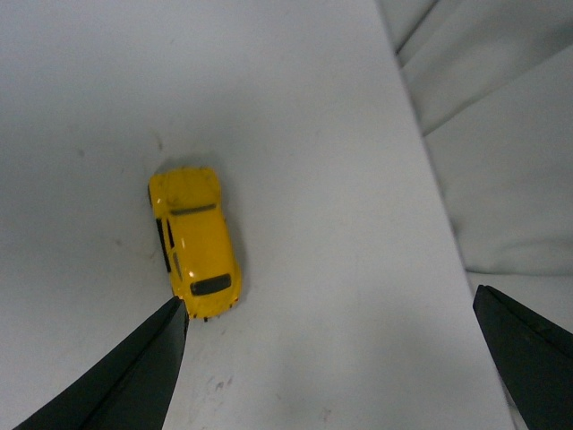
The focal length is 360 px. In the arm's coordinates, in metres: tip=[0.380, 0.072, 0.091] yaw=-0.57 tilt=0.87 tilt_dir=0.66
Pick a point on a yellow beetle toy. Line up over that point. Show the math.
Yellow beetle toy: pixel (194, 240)
Spot straight below the gripper: (213, 311)
Gap right in the image: about -0.019 m
Gap up in the image: about 0.040 m
Image right, in the arm's axes = (cos(yaw), sin(yaw)) = (cos(-0.57), sin(-0.57)) = (0.842, -0.540)
Image up, in the arm's axes = (-sin(yaw), cos(yaw)) = (0.540, 0.842)
Move = gap right * image right + gap up * image up = -0.019 * (0.842, -0.540) + 0.040 * (0.540, 0.842) = (0.006, 0.044) m
Goal = tip + move = (0.380, 0.072) + (0.006, 0.044) = (0.386, 0.116) m
Length of the move = sqrt(0.006^2 + 0.044^2) = 0.044 m
Lined up already (within 0.02 m)? 0.044 >= 0.02, so no
